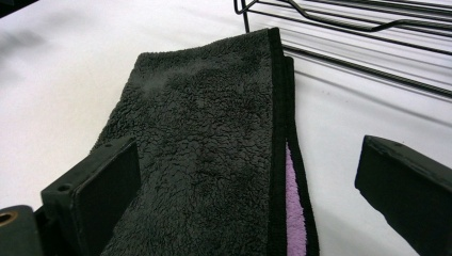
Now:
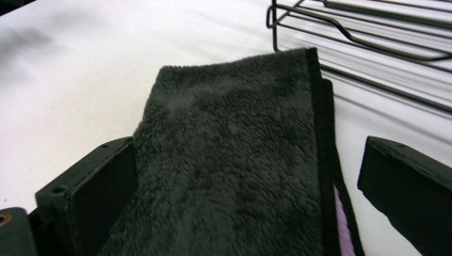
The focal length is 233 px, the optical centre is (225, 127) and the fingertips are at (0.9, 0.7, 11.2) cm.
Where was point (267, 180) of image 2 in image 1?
[225, 145]
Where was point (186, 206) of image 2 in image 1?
[152, 170]
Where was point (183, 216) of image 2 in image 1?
[150, 178]
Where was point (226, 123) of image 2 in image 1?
[194, 98]
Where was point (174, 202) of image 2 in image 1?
[142, 167]
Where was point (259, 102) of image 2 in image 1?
[225, 80]
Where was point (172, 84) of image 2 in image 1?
[149, 69]
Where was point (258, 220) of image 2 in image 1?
[214, 177]
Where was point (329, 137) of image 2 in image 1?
[287, 106]
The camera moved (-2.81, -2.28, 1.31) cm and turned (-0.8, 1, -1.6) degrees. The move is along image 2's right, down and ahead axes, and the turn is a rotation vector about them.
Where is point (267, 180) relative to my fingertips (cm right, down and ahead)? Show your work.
Match in image 1: (225, 145)
Lens distortion: small
Corrected for the turn = (225, 145) rotated by (0.8, -1, 1.6) degrees = (220, 142)
Disparity in x = 220 - 267 = -47 px
Pixels from centre = 220 - 225 = -5 px
Depth = (focal length * move right - pixels from centre * move ahead) / disparity = (233 * (-2.81) - (-5) * 1.31) / (-47) = (-654.73 - (-6.55)) / (-47) = -648.18 / (-47) = 13.8 cm
Right of the camera = (x - centre x) * depth / focal length = (267 - 225) * 13.8 / 233 = 2.5 cm
Down from the camera = (y - centre y) * depth / focal length = (180 - 127) * 13.8 / 233 = 3.1 cm
From the fingertips = (right, down, depth) - fingertips = (2.5, 3.1, 13.8) - (0.9, 0.7, 11.2) = (1.6, 2.4, 2.6) cm
Would the fingertips close on that exact spot? no
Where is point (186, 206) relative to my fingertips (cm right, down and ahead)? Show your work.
Match in image 1: (152, 170)
Lens distortion: small
Corrected for the turn = (152, 170) rotated by (0.8, -1, 1.6) degrees = (147, 165)
Disparity in y = 165 - 206 = -41 px
Pixels from centre = 165 - 127 = 38 px
Depth = (focal length * move down - pixels from centre * move ahead) / disparity = (233 * (-2.28) - 38 * 1.31) / (-41) = (-531.24 - 49.78) / (-41) = -581.02 / (-41) = 14.2 cm
Right of the camera = (x - centre x) * depth / focal length = (186 - 225) * 14.2 / 233 = -2.4 cm
Down from the camera = (y - centre y) * depth / focal length = (206 - 127) * 14.2 / 233 = 4.8 cm
From the fingertips = (right, down, depth) - fingertips = (-2.4, 4.8, 14.2) - (0.9, 0.7, 11.2) = (-3.3, 4.1, 3.0) cm
Would the fingertips close on that exact spot? no
